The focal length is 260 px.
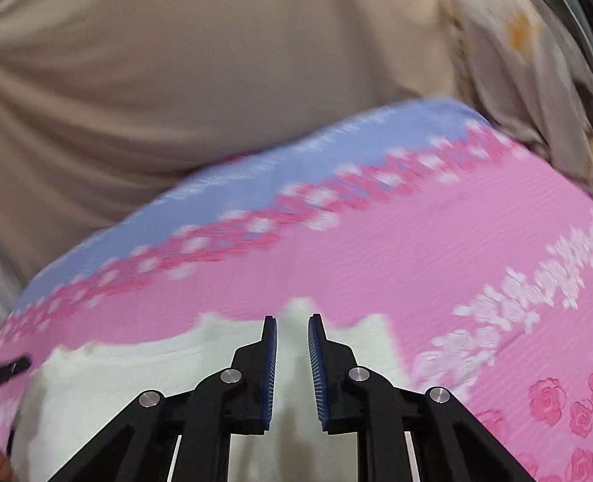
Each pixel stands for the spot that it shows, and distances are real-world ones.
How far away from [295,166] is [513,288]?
39.3cm

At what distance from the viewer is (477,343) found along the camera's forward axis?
0.16 m

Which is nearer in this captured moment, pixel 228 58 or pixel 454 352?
pixel 454 352

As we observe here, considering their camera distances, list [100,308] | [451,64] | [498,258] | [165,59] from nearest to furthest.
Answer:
[498,258], [100,308], [165,59], [451,64]

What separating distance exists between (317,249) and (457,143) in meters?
0.36

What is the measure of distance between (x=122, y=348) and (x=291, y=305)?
0.21m

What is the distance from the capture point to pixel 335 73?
19.27 inches

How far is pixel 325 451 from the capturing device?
0.12 meters

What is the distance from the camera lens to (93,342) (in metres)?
0.27

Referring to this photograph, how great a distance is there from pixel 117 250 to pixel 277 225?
1.196 feet

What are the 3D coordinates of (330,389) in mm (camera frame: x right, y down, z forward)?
(11, 46, 74)

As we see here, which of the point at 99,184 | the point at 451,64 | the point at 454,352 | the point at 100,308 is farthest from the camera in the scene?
the point at 99,184

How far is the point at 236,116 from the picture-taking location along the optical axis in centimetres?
52.2

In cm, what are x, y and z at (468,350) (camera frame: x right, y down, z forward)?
(13.0, 7.9, 15.5)

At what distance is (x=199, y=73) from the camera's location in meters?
0.44

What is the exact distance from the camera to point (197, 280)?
0.31 meters

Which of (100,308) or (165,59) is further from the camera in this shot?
(165,59)

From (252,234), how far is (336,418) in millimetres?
305

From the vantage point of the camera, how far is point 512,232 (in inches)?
8.77

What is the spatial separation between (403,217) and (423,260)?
2.99 inches

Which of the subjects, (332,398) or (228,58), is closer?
(332,398)

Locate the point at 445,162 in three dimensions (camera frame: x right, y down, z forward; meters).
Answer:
(0.241, -0.130, 0.368)

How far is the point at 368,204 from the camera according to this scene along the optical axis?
1.092ft
